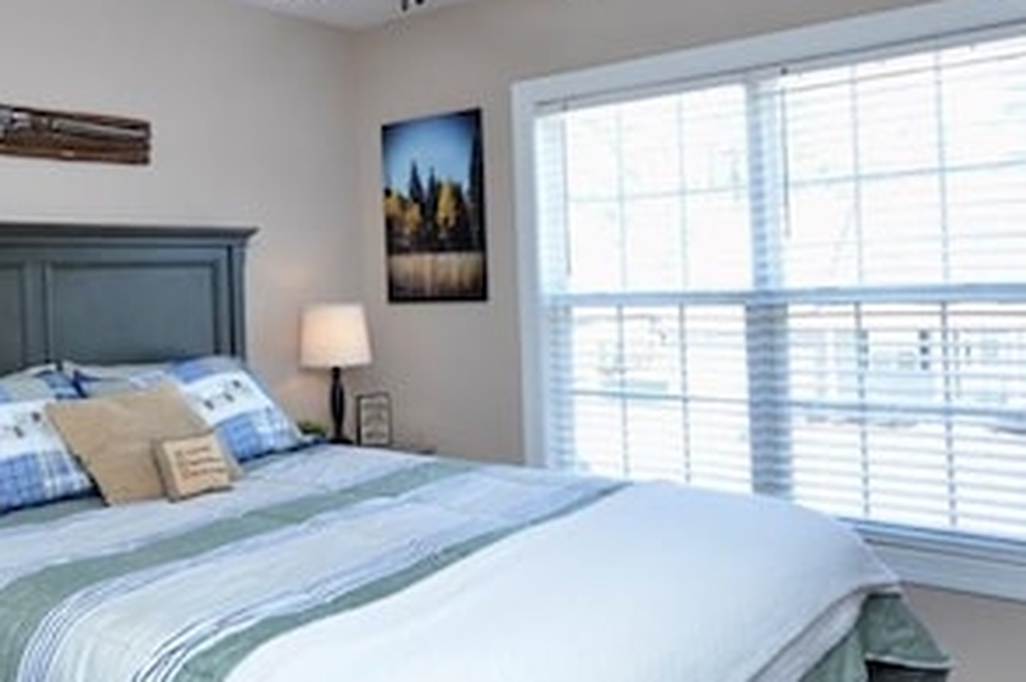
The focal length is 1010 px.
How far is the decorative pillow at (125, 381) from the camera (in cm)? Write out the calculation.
Endpoints: (71, 381), (169, 379)
Real size ~ 30.4 cm
Size in the image = sqrt((169 - 71)**2 + (381 - 379)**2) = 98 px
Distance = focal length * real size / size in the image = 1010 * 30.4 / 98 = 313.3 cm
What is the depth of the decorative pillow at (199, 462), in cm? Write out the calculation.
Endpoints: (159, 475), (230, 459)
Real size ~ 19.5 cm
Size in the image = sqrt((230 - 159)**2 + (475 - 459)**2) = 73 px
Distance = focal length * real size / size in the image = 1010 * 19.5 / 73 = 269.8 cm
